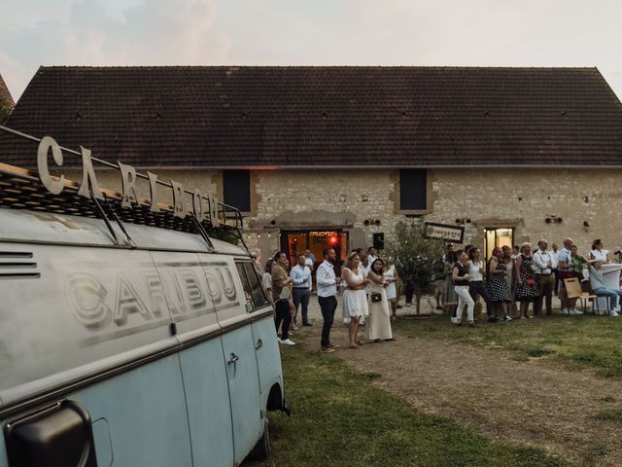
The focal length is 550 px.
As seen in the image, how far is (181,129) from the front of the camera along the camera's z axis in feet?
72.7

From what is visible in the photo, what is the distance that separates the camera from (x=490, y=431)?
229 inches

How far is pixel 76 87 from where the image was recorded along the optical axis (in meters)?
23.5

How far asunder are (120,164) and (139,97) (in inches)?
852

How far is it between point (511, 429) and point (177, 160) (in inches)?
694

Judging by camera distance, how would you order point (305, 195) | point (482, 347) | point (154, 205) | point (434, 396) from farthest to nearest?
1. point (305, 195)
2. point (482, 347)
3. point (434, 396)
4. point (154, 205)

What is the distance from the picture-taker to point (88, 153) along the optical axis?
3029 millimetres

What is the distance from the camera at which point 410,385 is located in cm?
787

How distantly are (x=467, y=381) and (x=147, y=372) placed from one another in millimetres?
6170

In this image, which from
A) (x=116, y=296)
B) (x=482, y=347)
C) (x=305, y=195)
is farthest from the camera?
(x=305, y=195)

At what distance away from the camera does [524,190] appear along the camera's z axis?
2228cm

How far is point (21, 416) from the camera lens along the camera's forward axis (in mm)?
1882

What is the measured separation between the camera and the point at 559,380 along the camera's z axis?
7770 mm

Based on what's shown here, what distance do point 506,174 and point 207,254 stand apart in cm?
2008

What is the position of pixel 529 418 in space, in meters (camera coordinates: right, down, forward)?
(2.45, 2.08, 6.18)

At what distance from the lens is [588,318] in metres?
13.9

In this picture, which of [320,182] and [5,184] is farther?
[320,182]

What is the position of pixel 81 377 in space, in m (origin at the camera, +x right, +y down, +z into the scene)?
(-0.94, 0.59, 2.25)

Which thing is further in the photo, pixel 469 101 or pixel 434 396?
pixel 469 101

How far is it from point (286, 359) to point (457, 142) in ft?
50.5

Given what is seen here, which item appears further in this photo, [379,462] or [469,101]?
[469,101]

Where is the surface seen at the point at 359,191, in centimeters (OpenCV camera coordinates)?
(191, -168, 2186)

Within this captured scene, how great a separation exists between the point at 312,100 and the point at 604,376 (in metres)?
18.0
